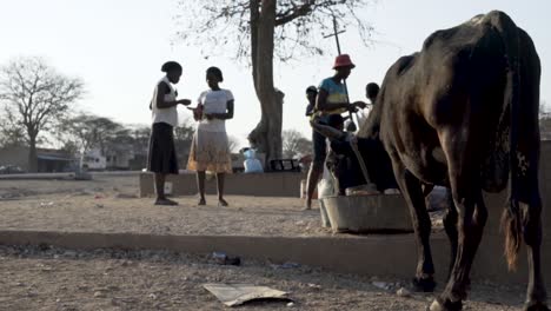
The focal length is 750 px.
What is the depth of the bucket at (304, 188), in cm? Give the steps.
Opposite edges: (303, 179), (303, 198)
Actual span ≈ 30.5 cm
Apparent span = 198 − 179 = 19 px
Distance = focal length × actual span ÷ apparent span = 750 × 30.5 ÷ 19 = 1203.9 cm
